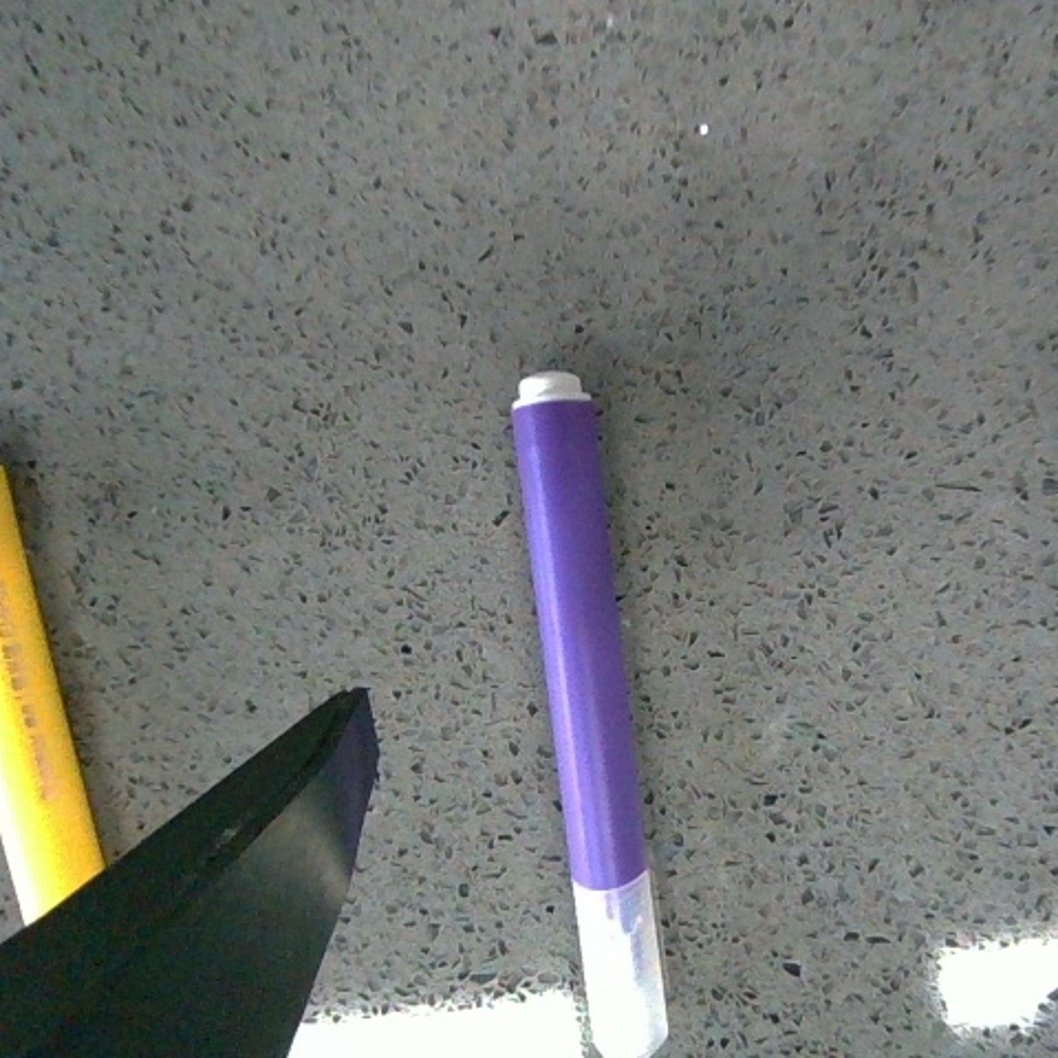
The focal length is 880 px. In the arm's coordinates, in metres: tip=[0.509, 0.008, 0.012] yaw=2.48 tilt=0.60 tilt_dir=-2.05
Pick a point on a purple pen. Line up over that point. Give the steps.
Purple pen: at (580, 695)
Where the gripper would land: (720, 675)
Error right in the image ≈ -0.026 m
Error up in the image ≈ -0.004 m
Image right, in the arm's axes = (cos(yaw), sin(yaw)) = (cos(2.48), sin(2.48)) = (-0.789, 0.614)
Image up, in the arm's axes = (-sin(yaw), cos(yaw)) = (-0.614, -0.789)
Move = error right × image right + error up × image up = -0.026 × (-0.789, 0.614) + (-0.004) × (-0.614, -0.789) = (0.023, -0.013) m
Target = tip + move = (0.509, 0.008) + (0.023, -0.013) = (0.532, -0.005) m
Distance to move = √(0.023² + (-0.013)²) = 0.026 m
Lined up to begin with (within 0.02 m)? 0.026 ≥ 0.02, so no
